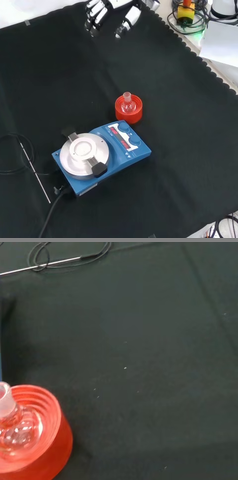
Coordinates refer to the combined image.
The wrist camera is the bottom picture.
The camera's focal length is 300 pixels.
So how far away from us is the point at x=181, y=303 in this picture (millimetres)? 453 mm or so.
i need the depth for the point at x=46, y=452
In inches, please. 10.6 in, roughly.
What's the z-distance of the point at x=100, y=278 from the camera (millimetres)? It's roughly 519 mm from the lens.
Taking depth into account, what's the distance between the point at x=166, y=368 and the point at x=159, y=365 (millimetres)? It's about 9 mm.
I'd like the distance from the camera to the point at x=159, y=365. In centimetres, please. The point at x=159, y=365 sits about 38.1 cm away.
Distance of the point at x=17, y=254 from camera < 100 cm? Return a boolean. true
